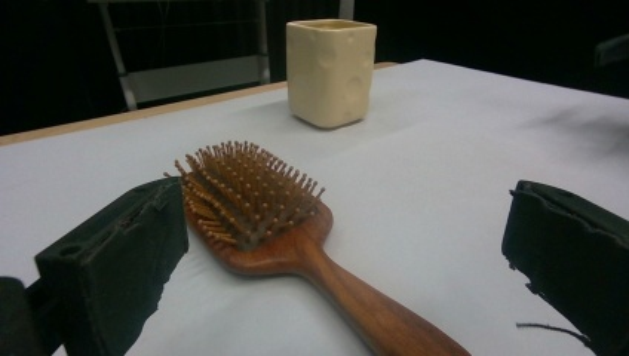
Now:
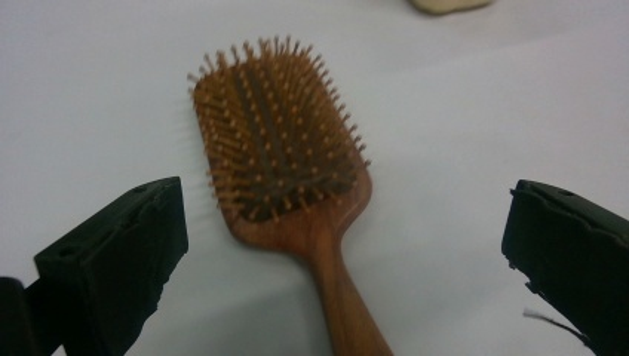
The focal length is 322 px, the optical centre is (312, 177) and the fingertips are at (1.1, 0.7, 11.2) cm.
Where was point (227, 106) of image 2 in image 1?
[192, 186]
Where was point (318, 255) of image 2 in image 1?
[309, 257]
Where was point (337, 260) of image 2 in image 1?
[326, 256]
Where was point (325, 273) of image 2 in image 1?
[320, 267]
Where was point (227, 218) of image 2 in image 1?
[222, 256]
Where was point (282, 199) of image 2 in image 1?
[264, 227]
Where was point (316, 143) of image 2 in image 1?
[276, 189]
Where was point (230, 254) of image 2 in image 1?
[228, 291]
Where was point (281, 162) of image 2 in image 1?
[253, 203]
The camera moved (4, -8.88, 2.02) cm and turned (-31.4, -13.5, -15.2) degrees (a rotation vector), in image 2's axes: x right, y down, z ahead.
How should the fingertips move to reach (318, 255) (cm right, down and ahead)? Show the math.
In image 1: (309, 257)
Lens distortion: small
With the camera's turn undone = (309, 257) rotated by (31.4, 13.5, 15.2) degrees = (390, 84)
Parallax in y = 84 - 255 = -171 px
Pixels from centre = 84 - 177 = -93 px
Depth = (focal length · move down - pixels from centre · move ahead) / parallax = (322 · (-8.88) - (-93) · 2.02) / (-171) = (-2859.36 - (-187.86)) / (-171) = -2671.5 / (-171) = 15.6 cm
Right of the camera = (x - centre x) · depth / focal length = (318 - 312) · 15.6 / 322 = 0.3 cm
Down from the camera = (y - centre y) · depth / focal length = (255 - 177) · 15.6 / 322 = 3.8 cm
Offset = (right, down, depth) - fingertips = (0.3, 3.8, 15.6) - (1.1, 0.7, 11.2) = (-0.8, 3.1, 4.4) cm
Between the fingers? no
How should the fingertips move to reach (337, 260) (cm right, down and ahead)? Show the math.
In image 1: (326, 256)
Lens distortion: small
With the camera's turn undone = (326, 256) rotated by (31.4, 13.5, 15.2) degrees = (408, 88)
Parallax in y = 88 - 260 = -172 px
Pixels from centre = 88 - 177 = -89 px
Depth = (focal length · move down - pixels from centre · move ahead) / parallax = (322 · (-8.88) - (-89) · 2.02) / (-172) = (-2859.36 - (-179.78)) / (-172) = -2679.58 / (-172) = 15.6 cm
Right of the camera = (x - centre x) · depth / focal length = (337 - 312) · 15.6 / 322 = 1.2 cm
Down from the camera = (y - centre y) · depth / focal length = (260 - 177) · 15.6 / 322 = 4.0 cm
Offset = (right, down, depth) - fingertips = (1.2, 4.0, 15.6) - (1.1, 0.7, 11.2) = (0.1, 3.3, 4.4) cm
Between the fingers? no
